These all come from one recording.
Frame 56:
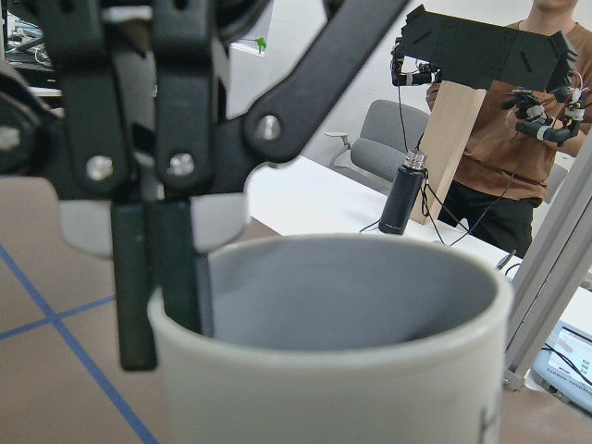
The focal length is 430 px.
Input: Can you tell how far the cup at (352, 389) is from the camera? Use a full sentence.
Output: The depth of the cup at (352, 389) is 3.2 inches.
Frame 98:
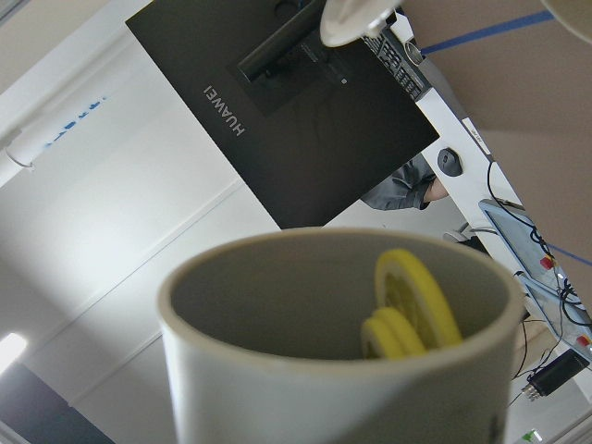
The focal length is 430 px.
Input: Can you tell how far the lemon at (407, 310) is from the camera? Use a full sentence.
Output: From the viewpoint of this photo, the lemon at (407, 310) is 4.5 inches away.
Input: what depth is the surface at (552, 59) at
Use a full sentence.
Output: Seen from the camera, the surface at (552, 59) lies at a depth of 16.5 inches.
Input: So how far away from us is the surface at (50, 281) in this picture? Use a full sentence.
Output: The z-distance from the camera to the surface at (50, 281) is 101.2 inches.
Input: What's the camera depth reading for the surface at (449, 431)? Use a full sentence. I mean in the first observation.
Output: Along the camera's viewing axis, the surface at (449, 431) is 3.7 inches out.
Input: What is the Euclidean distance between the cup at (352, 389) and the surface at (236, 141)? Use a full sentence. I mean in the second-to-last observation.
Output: The distance separating the cup at (352, 389) and the surface at (236, 141) is roughly 2.7 inches.
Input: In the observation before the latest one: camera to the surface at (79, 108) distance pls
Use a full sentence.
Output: Relative to the camera, the surface at (79, 108) sits at a depth of 4.3 inches.
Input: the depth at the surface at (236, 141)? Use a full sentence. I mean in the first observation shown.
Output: In camera coordinates, the surface at (236, 141) has a depth of 4.6 inches.
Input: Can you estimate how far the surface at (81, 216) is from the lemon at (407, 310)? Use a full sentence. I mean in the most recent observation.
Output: A straight line from the lemon at (407, 310) to the surface at (81, 216) would be 107.4 inches long.
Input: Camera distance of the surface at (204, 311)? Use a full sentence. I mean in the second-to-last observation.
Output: From where the picture was taken, the surface at (204, 311) is about 4.8 inches away.
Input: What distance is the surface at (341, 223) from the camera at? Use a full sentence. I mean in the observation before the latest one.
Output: Judging by eye, the surface at (341, 223) is 45.0 inches from the camera.
